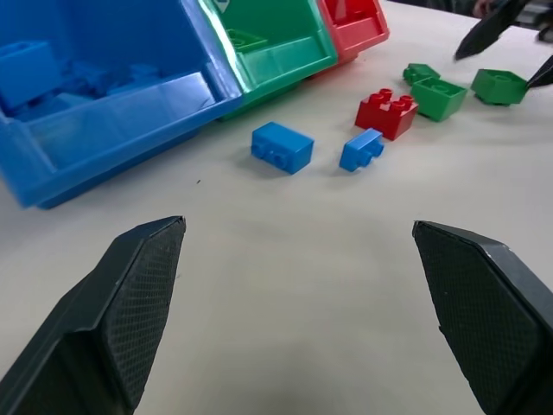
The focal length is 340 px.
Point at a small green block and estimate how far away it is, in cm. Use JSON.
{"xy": [416, 73], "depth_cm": 33.4}
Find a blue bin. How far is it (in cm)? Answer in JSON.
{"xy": [144, 73], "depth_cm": 21.4}
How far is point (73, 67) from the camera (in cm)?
25.4
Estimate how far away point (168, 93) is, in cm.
17.7
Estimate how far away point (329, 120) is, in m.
0.266
